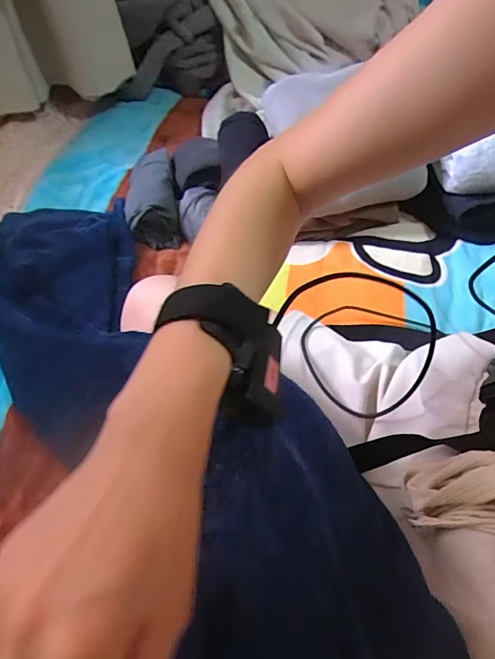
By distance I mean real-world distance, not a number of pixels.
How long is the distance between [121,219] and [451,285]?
22.97 inches

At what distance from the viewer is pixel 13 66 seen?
0.902 meters

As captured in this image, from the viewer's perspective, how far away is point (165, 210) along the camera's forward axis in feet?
2.437

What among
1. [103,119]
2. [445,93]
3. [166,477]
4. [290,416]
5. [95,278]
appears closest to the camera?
[166,477]

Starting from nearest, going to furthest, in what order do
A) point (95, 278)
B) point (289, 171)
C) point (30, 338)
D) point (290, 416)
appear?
1. point (289, 171)
2. point (290, 416)
3. point (30, 338)
4. point (95, 278)

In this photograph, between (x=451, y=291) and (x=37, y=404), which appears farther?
(x=451, y=291)

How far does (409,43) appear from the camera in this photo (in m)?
0.209

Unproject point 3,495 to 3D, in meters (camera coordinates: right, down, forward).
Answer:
(-0.288, 0.198, 0.489)

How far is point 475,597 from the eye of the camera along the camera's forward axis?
0.280 metres

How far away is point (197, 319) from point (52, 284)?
51.5 cm

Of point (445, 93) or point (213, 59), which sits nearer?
point (445, 93)

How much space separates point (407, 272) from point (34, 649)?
697 millimetres

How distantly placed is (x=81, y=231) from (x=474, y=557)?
72.3 cm

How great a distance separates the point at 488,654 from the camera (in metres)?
0.260

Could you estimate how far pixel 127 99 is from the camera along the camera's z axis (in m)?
1.061

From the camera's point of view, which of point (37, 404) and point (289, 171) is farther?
point (37, 404)

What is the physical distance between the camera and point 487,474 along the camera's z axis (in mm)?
289

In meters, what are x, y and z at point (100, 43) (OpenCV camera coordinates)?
(-0.310, -0.602, 0.949)

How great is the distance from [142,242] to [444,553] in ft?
2.185

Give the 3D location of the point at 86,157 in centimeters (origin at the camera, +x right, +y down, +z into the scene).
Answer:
(-32.4, -34.5, 88.8)

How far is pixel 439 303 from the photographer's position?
677 millimetres

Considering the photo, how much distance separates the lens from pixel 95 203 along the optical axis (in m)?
0.813

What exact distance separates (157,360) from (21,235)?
0.633 metres
